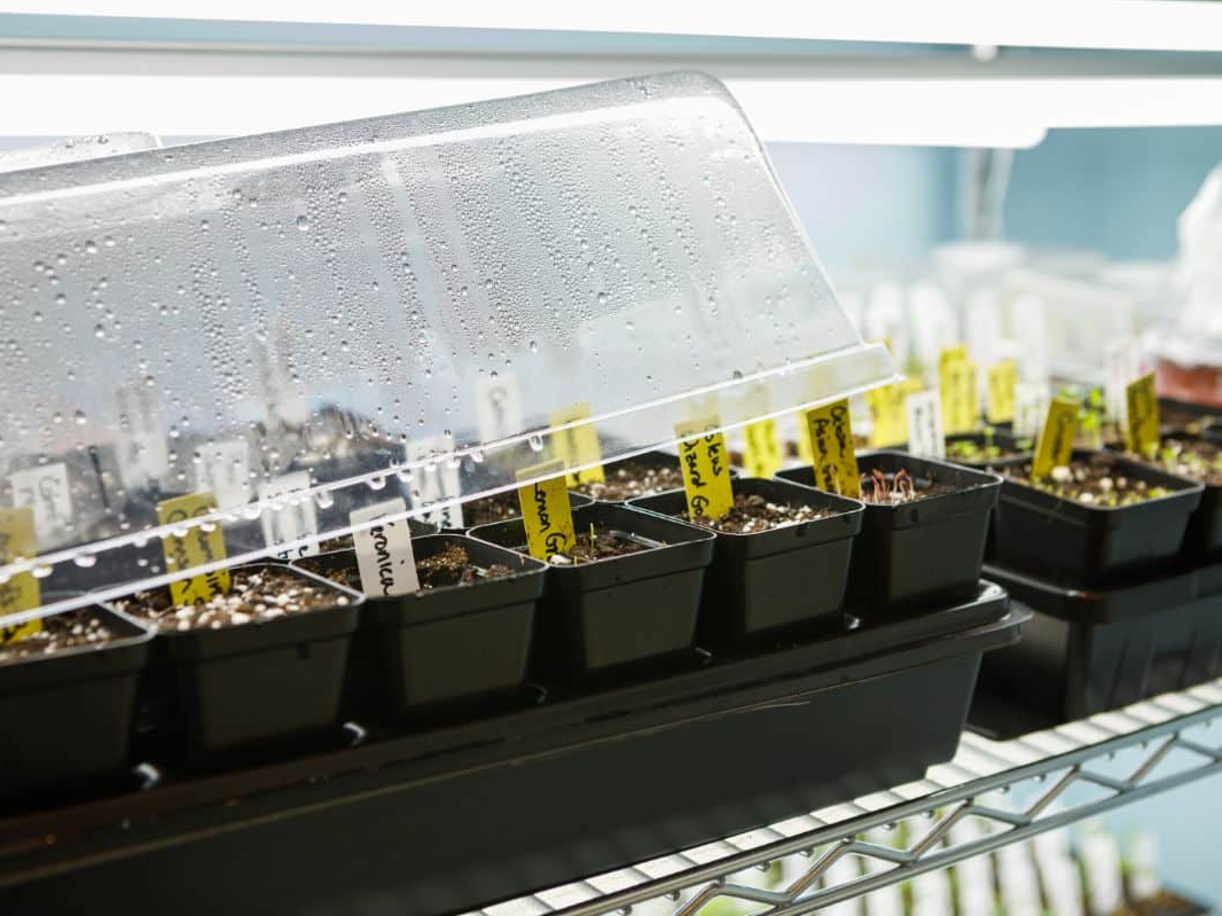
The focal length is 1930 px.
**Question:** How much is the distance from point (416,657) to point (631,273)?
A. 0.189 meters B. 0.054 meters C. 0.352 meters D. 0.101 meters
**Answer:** A. 0.189 meters

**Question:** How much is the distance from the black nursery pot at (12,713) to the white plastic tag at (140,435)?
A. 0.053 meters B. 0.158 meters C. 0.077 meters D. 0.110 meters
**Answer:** D. 0.110 meters

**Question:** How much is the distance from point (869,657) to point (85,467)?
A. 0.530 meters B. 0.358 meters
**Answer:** B. 0.358 meters

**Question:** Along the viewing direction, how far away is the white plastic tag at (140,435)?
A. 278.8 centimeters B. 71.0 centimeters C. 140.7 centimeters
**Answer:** B. 71.0 centimeters

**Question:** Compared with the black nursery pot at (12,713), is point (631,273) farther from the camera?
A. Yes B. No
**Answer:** A. Yes

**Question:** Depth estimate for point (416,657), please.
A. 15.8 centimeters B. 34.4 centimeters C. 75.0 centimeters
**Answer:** C. 75.0 centimeters

